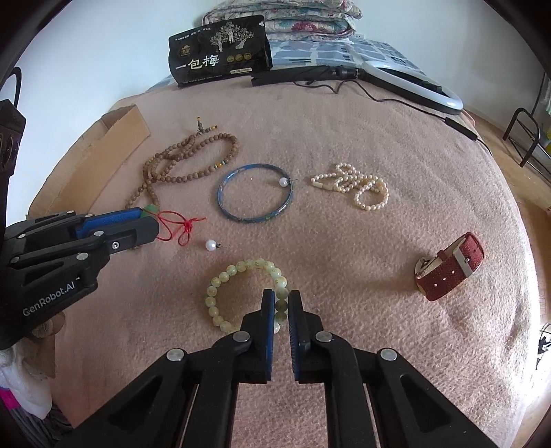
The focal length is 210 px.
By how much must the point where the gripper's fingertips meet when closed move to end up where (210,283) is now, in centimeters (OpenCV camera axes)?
(-5.1, -0.3, 2.3)

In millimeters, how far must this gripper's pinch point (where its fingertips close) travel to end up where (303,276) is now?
28

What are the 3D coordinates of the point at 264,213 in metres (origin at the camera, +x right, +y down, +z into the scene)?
(-0.010, -0.022, 0.176)

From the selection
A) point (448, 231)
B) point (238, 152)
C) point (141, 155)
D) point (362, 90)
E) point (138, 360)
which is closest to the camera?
point (138, 360)

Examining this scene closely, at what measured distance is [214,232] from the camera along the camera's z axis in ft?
0.57

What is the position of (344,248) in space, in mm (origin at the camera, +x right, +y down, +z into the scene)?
(50, 7, 154)

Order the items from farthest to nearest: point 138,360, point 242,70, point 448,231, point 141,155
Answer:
1. point 242,70
2. point 141,155
3. point 448,231
4. point 138,360

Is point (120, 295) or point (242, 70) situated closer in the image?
point (120, 295)

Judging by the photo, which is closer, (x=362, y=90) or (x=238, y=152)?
(x=238, y=152)

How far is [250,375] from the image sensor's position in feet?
0.20

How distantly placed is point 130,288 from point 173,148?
7.27 inches

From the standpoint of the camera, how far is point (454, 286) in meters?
0.09

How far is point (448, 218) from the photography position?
0.15m

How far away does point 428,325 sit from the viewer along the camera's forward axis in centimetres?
11.8

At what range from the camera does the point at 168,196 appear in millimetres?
200

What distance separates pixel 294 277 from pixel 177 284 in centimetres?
9.3

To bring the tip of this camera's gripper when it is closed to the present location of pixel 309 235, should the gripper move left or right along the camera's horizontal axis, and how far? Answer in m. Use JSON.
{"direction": "right", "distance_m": 0.024}

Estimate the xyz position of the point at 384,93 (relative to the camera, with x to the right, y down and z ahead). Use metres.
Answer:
(0.197, -0.268, 0.284)

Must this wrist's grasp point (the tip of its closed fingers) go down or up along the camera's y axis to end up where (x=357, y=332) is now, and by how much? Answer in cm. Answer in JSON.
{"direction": "down", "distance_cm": 2.6}

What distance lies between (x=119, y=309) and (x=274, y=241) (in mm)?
156

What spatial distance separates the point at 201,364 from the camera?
0.06m

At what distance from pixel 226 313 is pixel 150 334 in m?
0.07

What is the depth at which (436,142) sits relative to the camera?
0.688 ft

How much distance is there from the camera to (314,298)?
140 millimetres

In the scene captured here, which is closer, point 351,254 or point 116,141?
point 351,254

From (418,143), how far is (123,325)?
382 mm

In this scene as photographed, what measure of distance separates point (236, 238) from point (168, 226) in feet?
0.24
